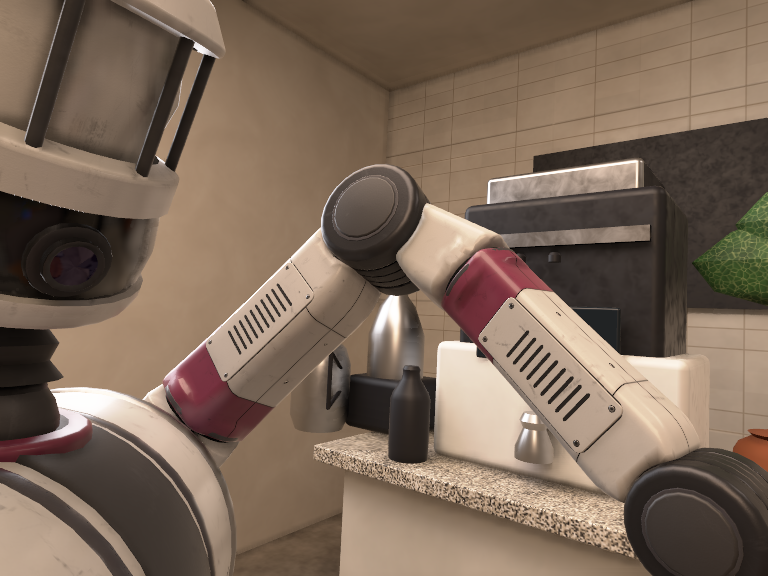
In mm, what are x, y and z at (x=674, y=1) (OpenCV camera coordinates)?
(1544, -1522, 2672)

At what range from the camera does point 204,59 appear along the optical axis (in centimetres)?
25.2

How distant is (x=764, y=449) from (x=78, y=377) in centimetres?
245.0

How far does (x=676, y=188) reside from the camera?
259.9cm

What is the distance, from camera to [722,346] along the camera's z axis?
2469 millimetres

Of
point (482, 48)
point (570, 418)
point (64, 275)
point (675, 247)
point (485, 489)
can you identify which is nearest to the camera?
point (64, 275)

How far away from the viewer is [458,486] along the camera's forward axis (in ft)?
4.29

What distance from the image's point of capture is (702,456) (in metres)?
0.29

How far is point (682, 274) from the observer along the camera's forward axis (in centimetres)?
147.7

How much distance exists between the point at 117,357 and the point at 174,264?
20.40 inches

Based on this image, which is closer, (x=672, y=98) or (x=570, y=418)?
(x=570, y=418)

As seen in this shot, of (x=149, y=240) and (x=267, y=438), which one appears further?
(x=267, y=438)

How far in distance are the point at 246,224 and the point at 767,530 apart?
111.98 inches

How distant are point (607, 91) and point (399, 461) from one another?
2.50 meters

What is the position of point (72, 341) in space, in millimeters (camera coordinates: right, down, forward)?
(-1343, 231, 2168)

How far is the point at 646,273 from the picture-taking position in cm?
127.0

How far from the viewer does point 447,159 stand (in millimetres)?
3538

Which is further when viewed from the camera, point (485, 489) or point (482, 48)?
point (482, 48)

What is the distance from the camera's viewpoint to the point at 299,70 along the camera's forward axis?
318.4 centimetres

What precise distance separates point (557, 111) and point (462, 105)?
2.272 ft

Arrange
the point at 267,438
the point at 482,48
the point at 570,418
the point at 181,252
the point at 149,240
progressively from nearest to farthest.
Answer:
the point at 149,240, the point at 570,418, the point at 181,252, the point at 267,438, the point at 482,48

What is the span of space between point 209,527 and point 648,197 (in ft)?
4.25

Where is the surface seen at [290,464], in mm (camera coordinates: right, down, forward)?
(-583, 1101, 3136)
